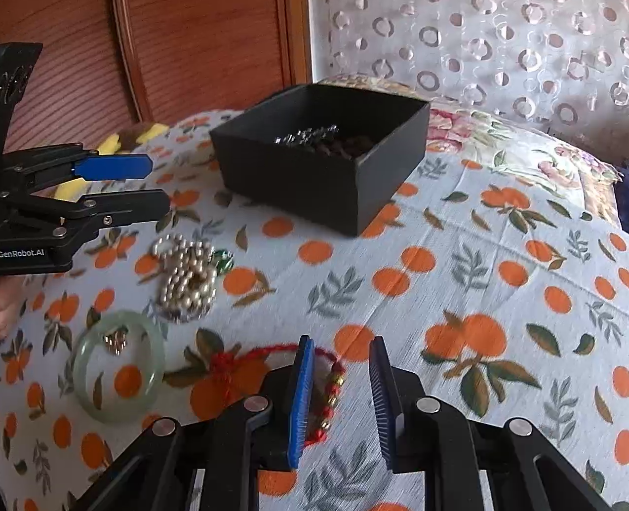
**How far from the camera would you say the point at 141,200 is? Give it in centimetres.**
Somewhere near 14.5 centimetres.

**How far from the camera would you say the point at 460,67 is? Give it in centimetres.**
Somewhere near 149.3 centimetres.

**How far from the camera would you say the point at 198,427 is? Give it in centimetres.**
Somewhere near 7.2 centimetres.

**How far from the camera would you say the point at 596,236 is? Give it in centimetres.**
Somewhere near 17.0 centimetres.

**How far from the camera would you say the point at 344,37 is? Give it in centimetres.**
Somewhere near 176.6 centimetres.

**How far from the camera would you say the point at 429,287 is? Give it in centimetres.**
Somewhere near 16.0 centimetres.

